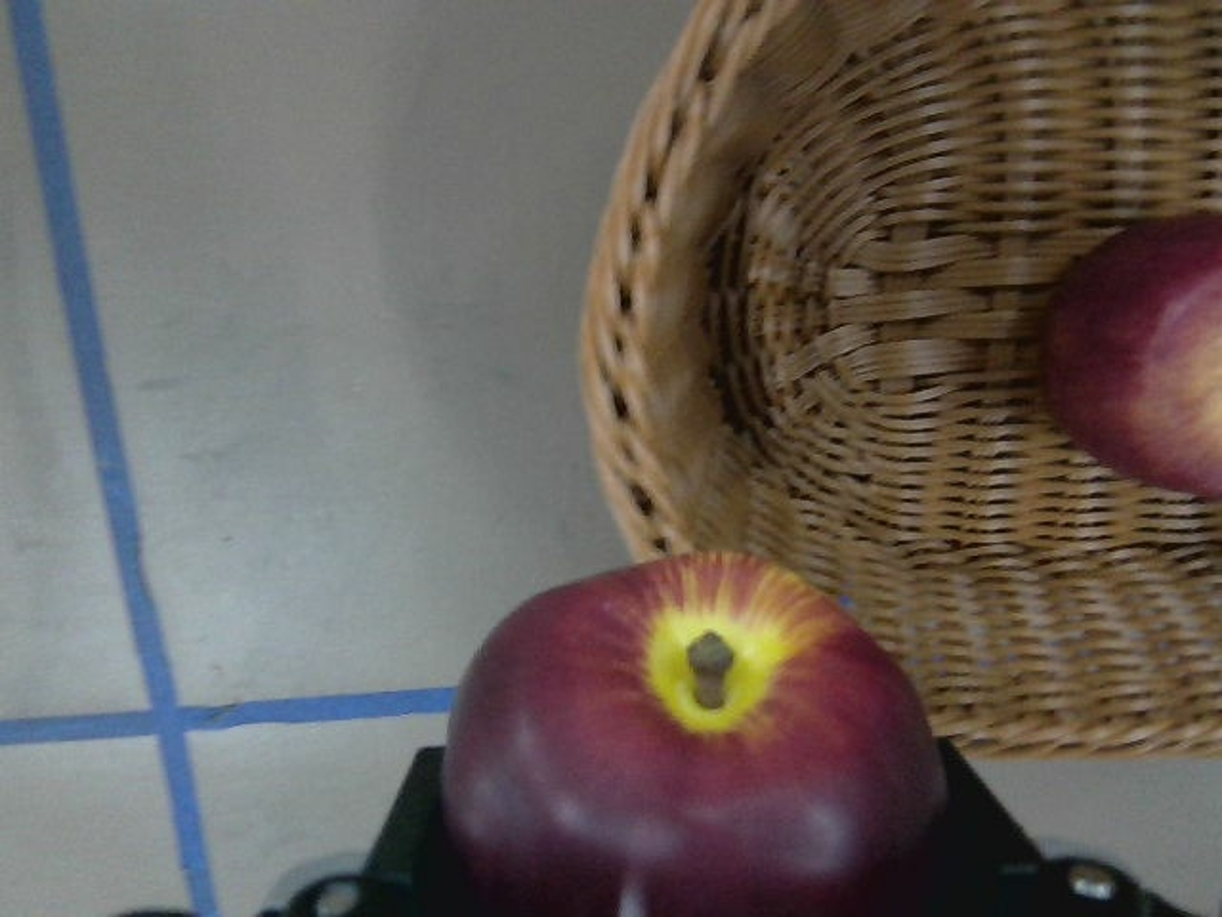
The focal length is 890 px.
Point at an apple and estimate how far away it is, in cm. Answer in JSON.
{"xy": [684, 740], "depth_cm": 12.1}
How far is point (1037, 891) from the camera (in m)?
0.107
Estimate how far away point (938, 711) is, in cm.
25.4
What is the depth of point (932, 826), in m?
0.124
